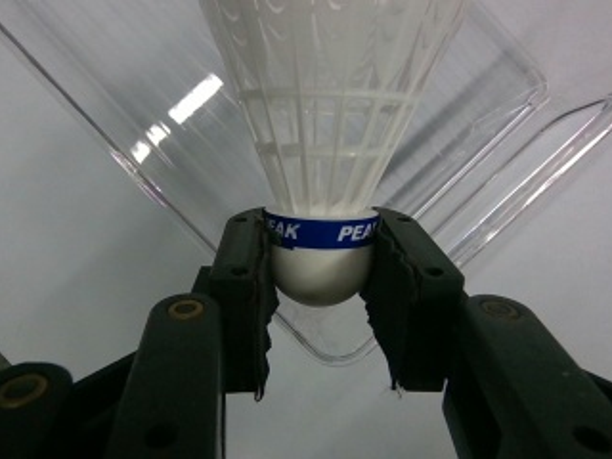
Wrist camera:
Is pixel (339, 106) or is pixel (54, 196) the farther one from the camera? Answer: Pixel (54, 196).
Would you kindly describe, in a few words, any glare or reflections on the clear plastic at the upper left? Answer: Bright white reflections of light
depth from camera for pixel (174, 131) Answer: 182 mm.
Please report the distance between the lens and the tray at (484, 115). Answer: 193 mm.
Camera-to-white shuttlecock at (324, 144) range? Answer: 85 mm.
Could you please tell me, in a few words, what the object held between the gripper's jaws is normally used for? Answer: Playing badminton
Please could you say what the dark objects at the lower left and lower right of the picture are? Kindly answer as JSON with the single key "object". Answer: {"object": "gripper fingers"}
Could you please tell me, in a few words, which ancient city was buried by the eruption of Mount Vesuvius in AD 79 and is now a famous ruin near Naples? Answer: Pompeii
